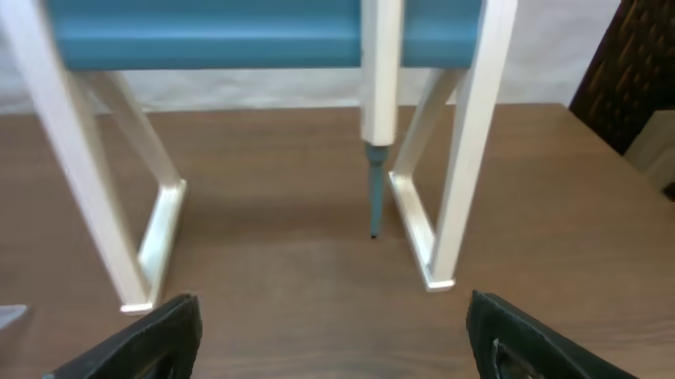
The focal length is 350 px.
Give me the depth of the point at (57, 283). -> The depth is 33.9 cm.
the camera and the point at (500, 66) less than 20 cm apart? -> No
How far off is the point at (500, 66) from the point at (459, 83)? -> Close to 4.4 cm.
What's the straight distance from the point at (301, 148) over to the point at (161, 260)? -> Straight line: 24.1 cm.
